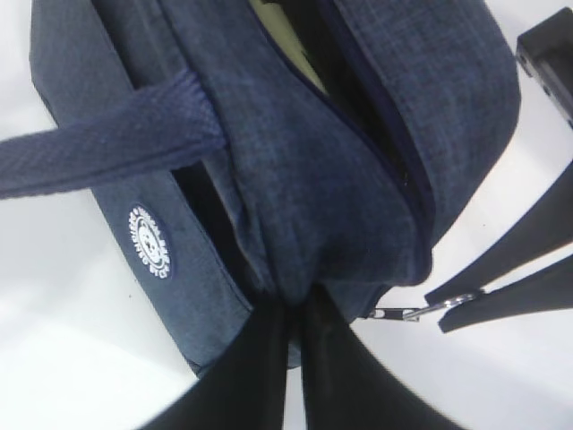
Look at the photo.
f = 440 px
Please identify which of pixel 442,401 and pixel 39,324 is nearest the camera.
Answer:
Pixel 39,324 is nearer the lens.
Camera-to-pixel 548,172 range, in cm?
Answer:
Estimated at 38.0 cm.
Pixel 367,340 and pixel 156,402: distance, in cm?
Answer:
I'd say 11.6 cm.
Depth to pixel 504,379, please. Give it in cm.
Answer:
It's 26.7 cm away.
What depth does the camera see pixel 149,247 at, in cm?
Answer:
It's about 14.9 cm away.
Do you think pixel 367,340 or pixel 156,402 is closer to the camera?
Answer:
Pixel 156,402, I think.
